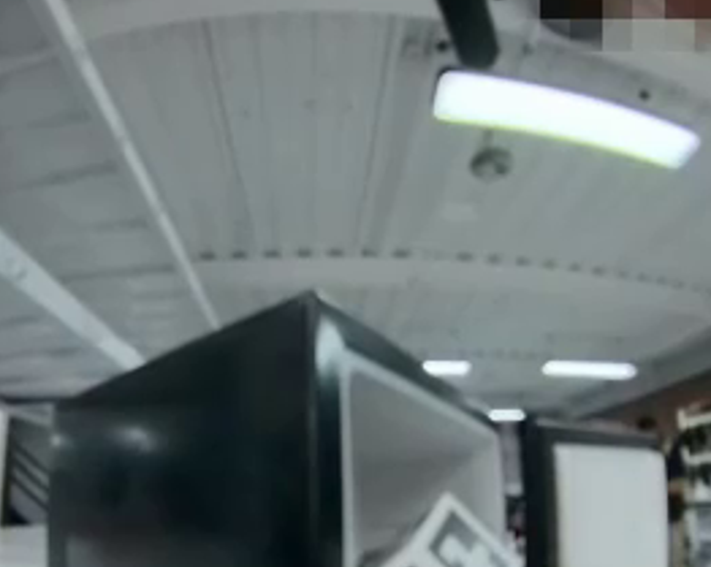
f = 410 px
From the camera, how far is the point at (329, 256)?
The depth is 308 centimetres.
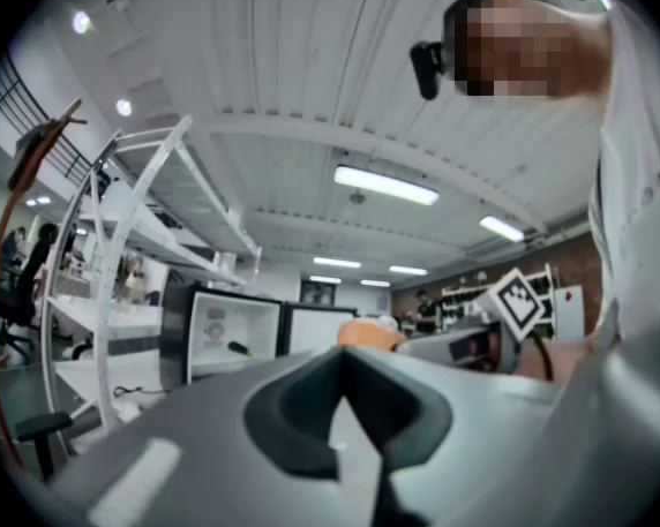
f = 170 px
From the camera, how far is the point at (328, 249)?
The depth is 444 centimetres.
